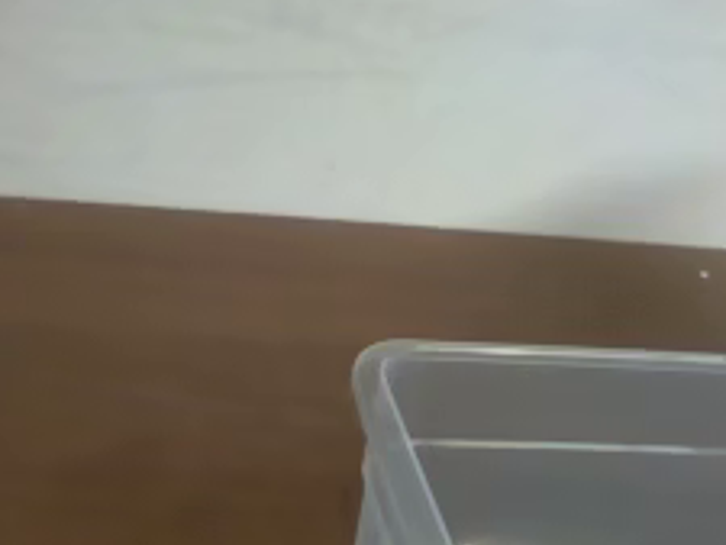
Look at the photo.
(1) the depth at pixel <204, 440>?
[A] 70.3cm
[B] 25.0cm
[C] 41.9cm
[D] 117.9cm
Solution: C
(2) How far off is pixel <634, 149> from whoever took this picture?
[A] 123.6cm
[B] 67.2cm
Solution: B
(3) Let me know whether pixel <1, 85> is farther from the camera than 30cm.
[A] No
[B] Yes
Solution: B
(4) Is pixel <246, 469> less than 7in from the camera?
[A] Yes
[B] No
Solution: B
